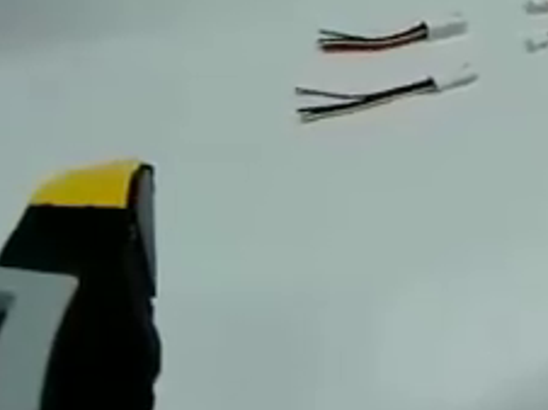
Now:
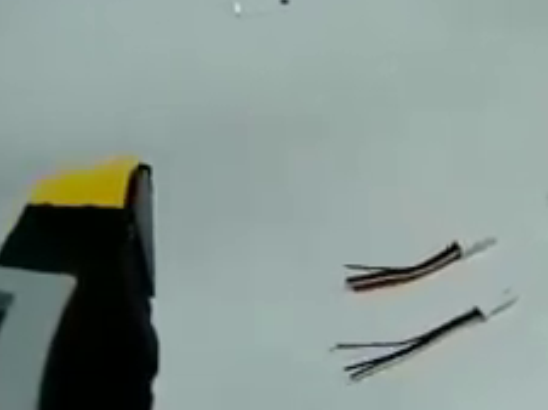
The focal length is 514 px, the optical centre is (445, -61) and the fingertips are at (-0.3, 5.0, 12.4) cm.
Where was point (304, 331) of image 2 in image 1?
[270, 77]
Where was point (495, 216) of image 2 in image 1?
[467, 7]
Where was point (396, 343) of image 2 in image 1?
[351, 96]
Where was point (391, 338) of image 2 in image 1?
[347, 91]
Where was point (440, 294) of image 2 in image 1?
[400, 63]
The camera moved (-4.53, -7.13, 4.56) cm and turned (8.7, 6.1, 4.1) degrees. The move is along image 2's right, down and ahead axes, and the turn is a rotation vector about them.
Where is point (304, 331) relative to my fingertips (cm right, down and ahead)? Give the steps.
Match in image 1: (270, 77)
Lens distortion: too large to triangulate
Estimated depth ≈ 19.2 cm
Right of the camera ≈ -7.0 cm
Down from the camera ≈ 19.3 cm
From the fingertips = (right, down, depth) - fingertips = (-7.0, 19.3, 19.2) - (-0.3, 5.0, 12.4) = (-6.7, 14.3, 6.8) cm
Between the fingers? no
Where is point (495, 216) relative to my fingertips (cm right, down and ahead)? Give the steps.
Match in image 1: (467, 7)
Lens distortion: too large to triangulate
Estimated depth ≈ 28.7 cm
Right of the camera ≈ 3.1 cm
Down from the camera ≈ 17.3 cm
From the fingertips = (right, down, depth) - fingertips = (3.1, 17.3, 28.7) - (-0.3, 5.0, 12.4) = (3.4, 12.3, 16.3) cm
Between the fingers? no
